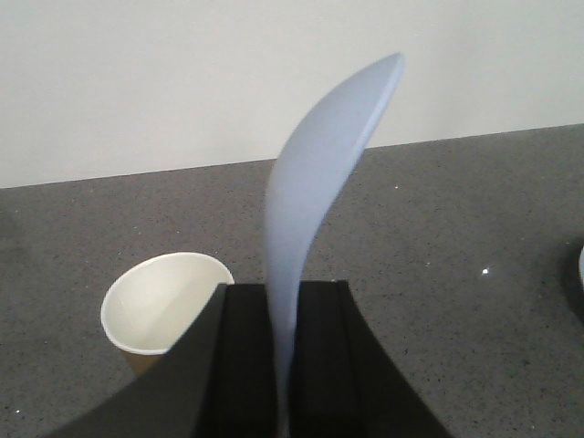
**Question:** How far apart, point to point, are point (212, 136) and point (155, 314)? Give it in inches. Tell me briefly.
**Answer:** Somewhere around 15.1 inches.

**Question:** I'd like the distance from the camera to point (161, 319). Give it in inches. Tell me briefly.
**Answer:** Looks like 13.6 inches.

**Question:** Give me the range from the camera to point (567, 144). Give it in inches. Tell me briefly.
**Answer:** Maybe 27.5 inches.

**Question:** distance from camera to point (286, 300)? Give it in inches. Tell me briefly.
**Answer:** Depth: 3.6 inches.

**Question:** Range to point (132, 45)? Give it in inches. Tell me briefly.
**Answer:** 23.3 inches from the camera.

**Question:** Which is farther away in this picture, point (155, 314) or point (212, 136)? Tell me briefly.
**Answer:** point (212, 136)

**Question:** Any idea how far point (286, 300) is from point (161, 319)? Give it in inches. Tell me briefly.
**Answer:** My estimate is 11.0 inches.

